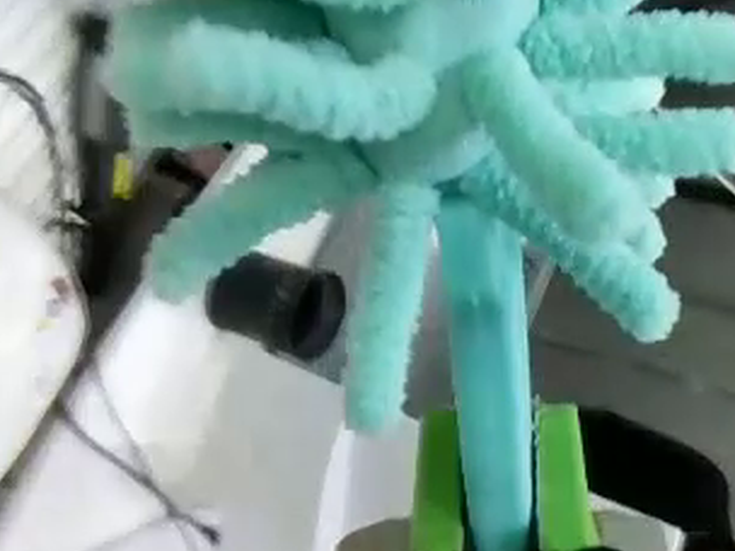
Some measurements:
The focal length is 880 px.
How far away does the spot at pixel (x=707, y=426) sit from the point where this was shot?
Its depth is about 2342 millimetres.
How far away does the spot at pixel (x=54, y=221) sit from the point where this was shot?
Its depth is about 729 millimetres.
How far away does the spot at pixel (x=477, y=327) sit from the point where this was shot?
Its depth is about 110 millimetres.
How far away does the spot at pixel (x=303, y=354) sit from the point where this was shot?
Its depth is about 775 millimetres.
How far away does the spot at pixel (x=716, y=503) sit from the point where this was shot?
Its depth is about 1529 millimetres.
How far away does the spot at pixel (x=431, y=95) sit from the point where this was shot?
Its depth is about 98 millimetres.
